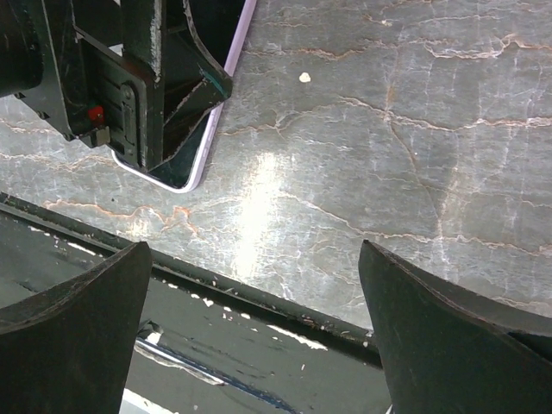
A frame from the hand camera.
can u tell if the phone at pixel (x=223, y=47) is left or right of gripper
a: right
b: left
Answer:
b
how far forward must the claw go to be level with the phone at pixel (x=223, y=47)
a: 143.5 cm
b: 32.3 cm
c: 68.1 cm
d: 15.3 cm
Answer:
d
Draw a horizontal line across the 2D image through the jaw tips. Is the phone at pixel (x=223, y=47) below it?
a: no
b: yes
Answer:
a
